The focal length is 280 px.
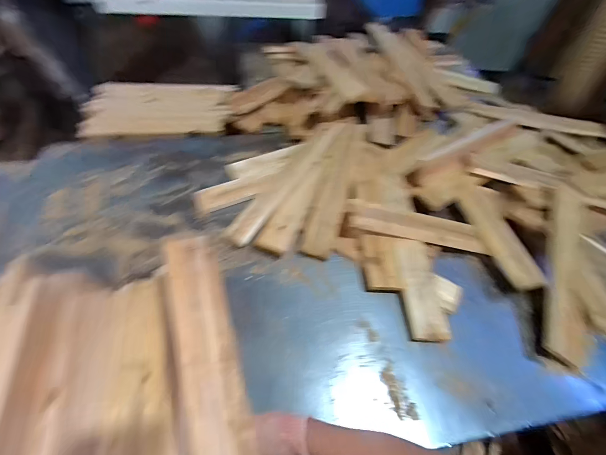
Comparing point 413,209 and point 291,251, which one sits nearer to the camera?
point 291,251

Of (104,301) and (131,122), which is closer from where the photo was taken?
(104,301)

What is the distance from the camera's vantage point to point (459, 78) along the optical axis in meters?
1.458

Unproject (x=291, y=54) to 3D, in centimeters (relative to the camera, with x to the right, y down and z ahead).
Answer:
(-6.3, -91.0, 147.7)

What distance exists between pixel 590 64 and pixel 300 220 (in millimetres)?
1498

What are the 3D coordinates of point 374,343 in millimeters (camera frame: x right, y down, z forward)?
(168, 271, 657)

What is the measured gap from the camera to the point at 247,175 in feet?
2.870

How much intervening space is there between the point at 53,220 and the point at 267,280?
660 mm

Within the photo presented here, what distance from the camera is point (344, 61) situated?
1225 millimetres

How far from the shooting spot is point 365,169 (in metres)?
0.917

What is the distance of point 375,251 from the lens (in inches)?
29.66

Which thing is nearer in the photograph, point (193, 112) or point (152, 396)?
point (152, 396)

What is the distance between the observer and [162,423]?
464 millimetres

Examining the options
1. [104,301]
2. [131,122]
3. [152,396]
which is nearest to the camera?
[152,396]

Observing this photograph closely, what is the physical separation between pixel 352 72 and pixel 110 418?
1361 mm

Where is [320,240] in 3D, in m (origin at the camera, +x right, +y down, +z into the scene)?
(0.047, 0.036, 0.771)

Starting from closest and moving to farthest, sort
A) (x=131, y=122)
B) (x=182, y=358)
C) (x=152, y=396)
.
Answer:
(x=182, y=358) → (x=152, y=396) → (x=131, y=122)

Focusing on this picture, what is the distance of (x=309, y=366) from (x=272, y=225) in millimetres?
361

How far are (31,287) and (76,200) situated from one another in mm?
417

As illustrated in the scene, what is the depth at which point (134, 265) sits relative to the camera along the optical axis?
0.720 m

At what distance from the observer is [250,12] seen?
55.91 inches

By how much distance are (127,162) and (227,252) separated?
1.980 ft

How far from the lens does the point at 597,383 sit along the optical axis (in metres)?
0.664
